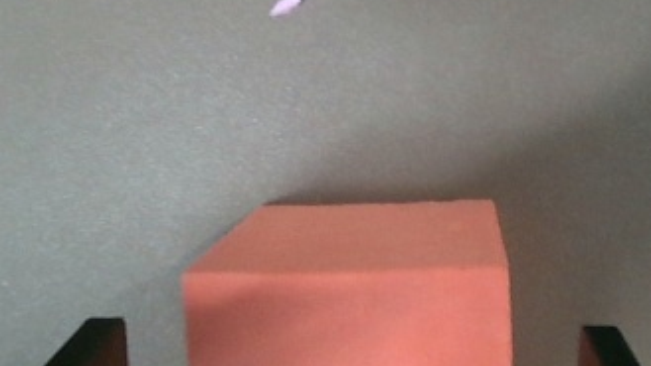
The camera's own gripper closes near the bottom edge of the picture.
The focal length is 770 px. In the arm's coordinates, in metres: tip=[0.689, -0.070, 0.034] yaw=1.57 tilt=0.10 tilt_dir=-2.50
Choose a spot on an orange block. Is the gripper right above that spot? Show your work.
Orange block: at (349, 327)
Where the gripper would land: (353, 363)
Error right in the image ≈ 0.001 m
Error up in the image ≈ 0.014 m
Image right, in the arm's axes = (cos(yaw), sin(yaw)) = (cos(1.57), sin(1.57)) = (0.001, 1.000)
Image up, in the arm's axes = (-sin(yaw), cos(yaw)) = (-1.000, 0.001)
Move = error right × image right + error up × image up = 0.001 × (0.001, 1.000) + 0.014 × (-1.000, 0.001) = (-0.014, 0.001) m
Goal = tip + move = (0.689, -0.070) + (-0.014, 0.001) = (0.675, -0.069) m
Distance to move = √((-0.014)² + 0.001²) = 0.014 m
Lined up (within 0.02 m)? 0.014 < 0.02, so yes
